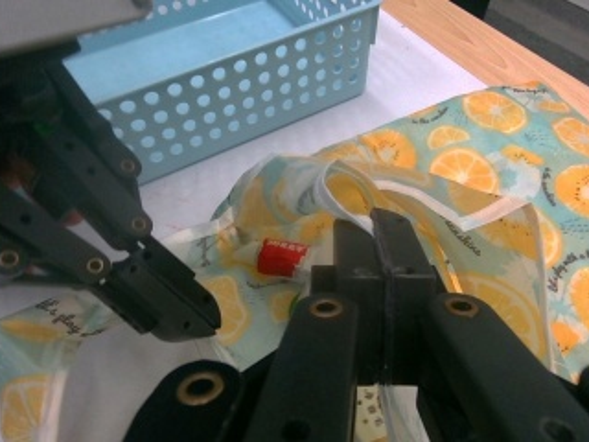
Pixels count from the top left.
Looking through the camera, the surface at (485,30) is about 42.3 centimetres away.
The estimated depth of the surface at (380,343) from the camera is 8.1 centimetres.
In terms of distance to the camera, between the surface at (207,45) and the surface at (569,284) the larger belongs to the surface at (207,45).
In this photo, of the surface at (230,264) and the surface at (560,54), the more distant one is the surface at (560,54).
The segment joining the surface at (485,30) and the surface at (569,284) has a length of 32.0 centimetres.
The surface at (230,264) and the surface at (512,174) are 20.8 centimetres apart.
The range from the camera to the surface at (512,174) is 27.7 centimetres.
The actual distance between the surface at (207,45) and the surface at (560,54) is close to 148.1 centimetres.
